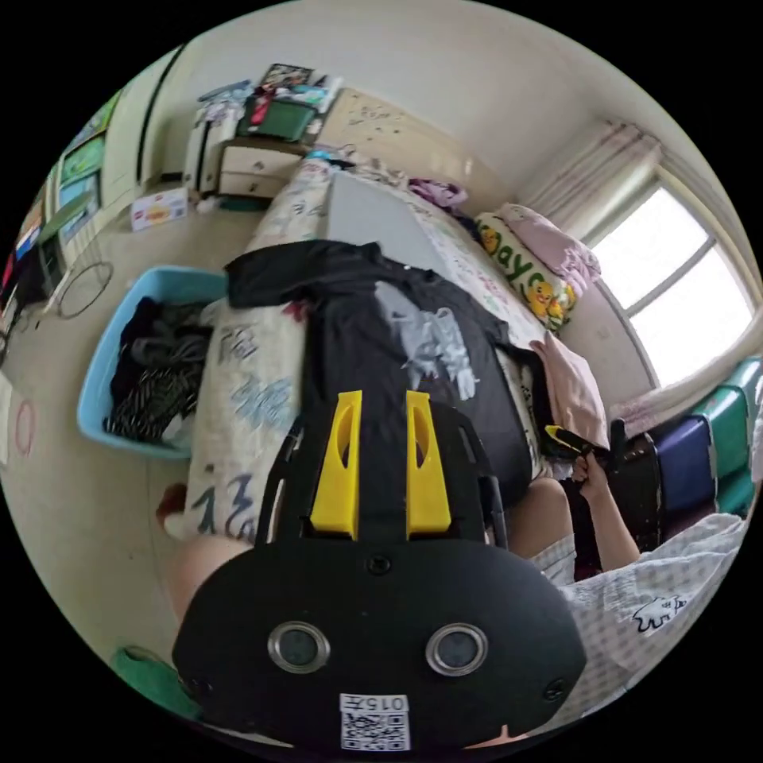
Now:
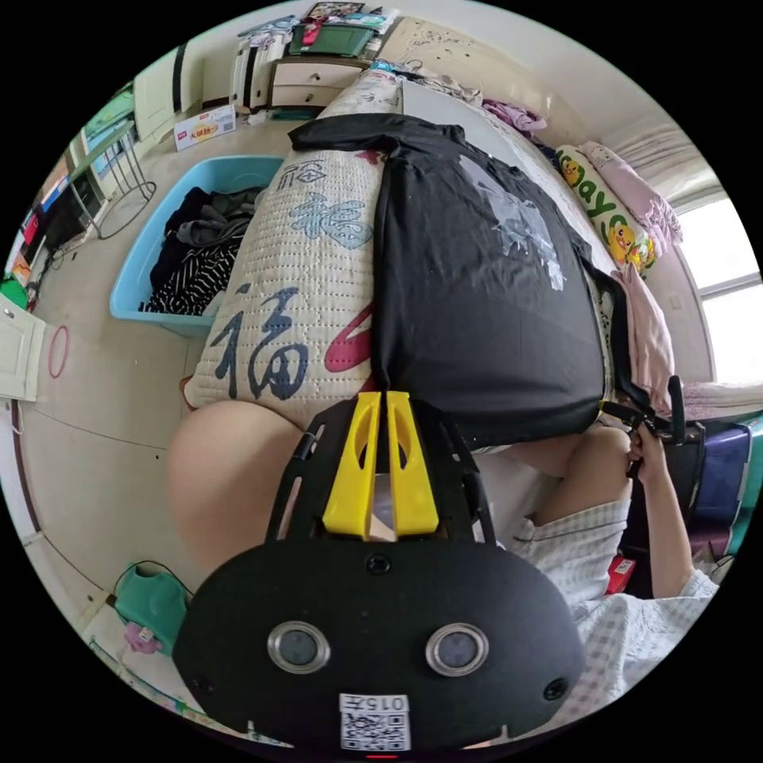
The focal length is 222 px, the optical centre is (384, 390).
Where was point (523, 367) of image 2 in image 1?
hidden
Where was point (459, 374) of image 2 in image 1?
[377, 514]
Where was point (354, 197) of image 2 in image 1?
[282, 374]
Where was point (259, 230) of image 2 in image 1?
[211, 410]
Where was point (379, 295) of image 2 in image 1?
hidden
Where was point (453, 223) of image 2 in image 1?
[366, 379]
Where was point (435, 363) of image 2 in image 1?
hidden
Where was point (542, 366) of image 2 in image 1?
hidden
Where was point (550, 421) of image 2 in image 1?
hidden
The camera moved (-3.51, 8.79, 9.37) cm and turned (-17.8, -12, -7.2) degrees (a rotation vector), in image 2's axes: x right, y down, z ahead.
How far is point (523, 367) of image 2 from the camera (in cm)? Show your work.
Match in image 1: hidden, so can't triangulate
Estimated depth ≈ 23.4 cm
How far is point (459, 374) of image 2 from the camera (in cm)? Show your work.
Match in image 1: (377, 514)
Lens distortion: too large to triangulate
Estimated depth ≈ 20.0 cm
